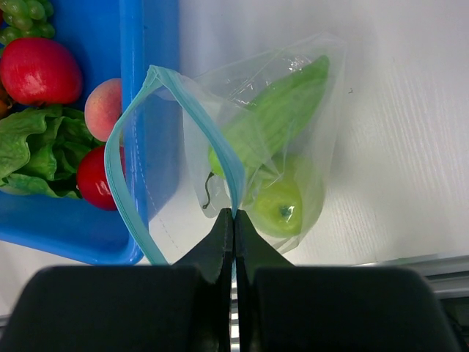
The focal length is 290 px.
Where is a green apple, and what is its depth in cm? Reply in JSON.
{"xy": [283, 201], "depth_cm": 25.9}
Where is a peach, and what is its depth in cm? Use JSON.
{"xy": [103, 106], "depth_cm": 28.0}
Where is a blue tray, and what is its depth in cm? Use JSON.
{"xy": [114, 37], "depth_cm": 33.9}
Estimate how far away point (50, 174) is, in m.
0.31
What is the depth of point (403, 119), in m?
0.28
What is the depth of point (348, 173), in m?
0.30
